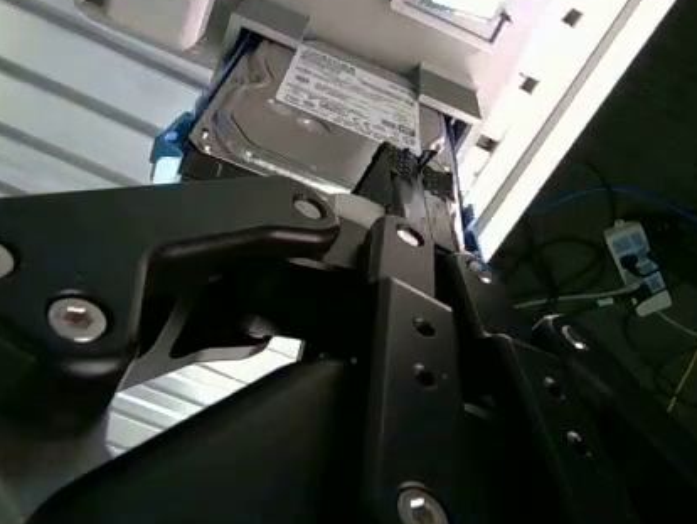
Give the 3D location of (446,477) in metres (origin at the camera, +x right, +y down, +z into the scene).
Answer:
(0.010, 0.023, 0.071)

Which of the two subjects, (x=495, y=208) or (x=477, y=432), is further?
(x=495, y=208)

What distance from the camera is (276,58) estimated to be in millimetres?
286

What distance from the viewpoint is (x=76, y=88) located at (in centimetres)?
36.8

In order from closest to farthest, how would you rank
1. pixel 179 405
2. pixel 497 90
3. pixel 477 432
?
pixel 477 432 < pixel 497 90 < pixel 179 405

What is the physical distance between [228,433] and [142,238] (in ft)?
0.097

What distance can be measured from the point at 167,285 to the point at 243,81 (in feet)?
0.598

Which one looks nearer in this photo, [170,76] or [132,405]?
[170,76]

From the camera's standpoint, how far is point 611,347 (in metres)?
1.449

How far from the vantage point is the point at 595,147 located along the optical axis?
1207mm

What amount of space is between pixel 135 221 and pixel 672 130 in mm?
1266

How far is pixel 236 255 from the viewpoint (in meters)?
0.100

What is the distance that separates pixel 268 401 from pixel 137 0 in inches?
6.27

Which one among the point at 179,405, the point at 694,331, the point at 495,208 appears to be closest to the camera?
the point at 495,208

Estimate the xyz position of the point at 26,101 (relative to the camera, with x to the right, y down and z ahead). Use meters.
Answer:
(-0.181, -0.090, 0.375)

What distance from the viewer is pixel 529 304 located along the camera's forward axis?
1416mm

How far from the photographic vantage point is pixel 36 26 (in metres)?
0.349

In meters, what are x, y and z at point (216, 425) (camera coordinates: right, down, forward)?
(-0.014, 0.018, 0.074)

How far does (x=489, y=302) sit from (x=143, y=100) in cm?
30.1

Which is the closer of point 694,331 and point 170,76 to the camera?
point 170,76

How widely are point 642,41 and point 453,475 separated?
1.052 ft

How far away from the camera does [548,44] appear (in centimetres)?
33.4

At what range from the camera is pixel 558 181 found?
4.093 feet
